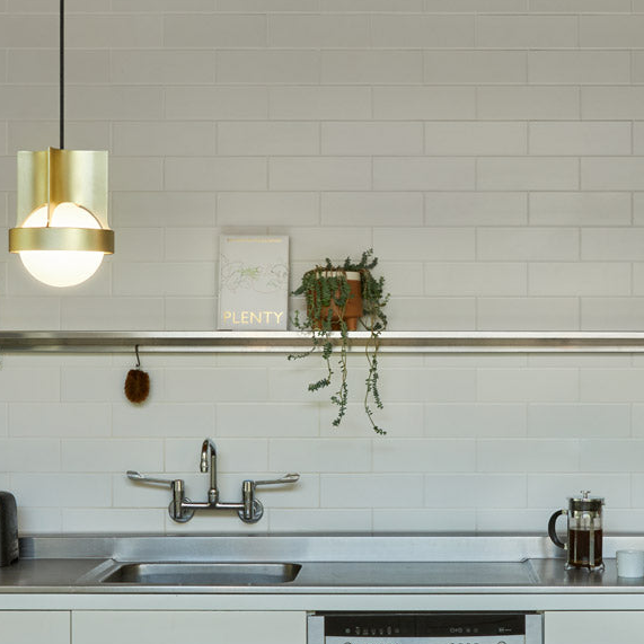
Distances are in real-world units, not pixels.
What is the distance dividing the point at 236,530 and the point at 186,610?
0.63 meters

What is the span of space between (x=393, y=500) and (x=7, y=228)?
1.65 m

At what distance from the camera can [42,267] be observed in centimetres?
203

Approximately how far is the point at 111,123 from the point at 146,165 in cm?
19

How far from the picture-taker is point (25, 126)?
4002 mm

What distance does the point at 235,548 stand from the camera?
12.7ft

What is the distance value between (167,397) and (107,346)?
0.89 ft

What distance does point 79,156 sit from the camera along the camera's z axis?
2050mm

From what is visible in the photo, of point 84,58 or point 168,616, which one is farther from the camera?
point 84,58

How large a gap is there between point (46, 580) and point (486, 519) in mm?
1462

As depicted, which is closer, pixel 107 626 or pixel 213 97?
pixel 107 626

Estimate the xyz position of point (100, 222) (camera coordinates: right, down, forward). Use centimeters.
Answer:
(-40, -18, 205)

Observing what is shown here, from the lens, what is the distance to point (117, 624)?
3351mm

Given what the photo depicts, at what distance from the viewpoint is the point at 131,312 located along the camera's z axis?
3985 mm

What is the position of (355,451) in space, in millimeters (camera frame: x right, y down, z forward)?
(120, 453, 3922)

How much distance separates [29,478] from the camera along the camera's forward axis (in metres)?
3.99

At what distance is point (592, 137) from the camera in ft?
12.7

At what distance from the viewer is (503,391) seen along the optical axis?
12.7 feet

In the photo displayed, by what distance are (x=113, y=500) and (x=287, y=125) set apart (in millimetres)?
1441

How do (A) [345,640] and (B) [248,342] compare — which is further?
(B) [248,342]

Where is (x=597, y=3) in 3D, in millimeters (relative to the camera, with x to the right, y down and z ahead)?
(968, -1120, 3859)
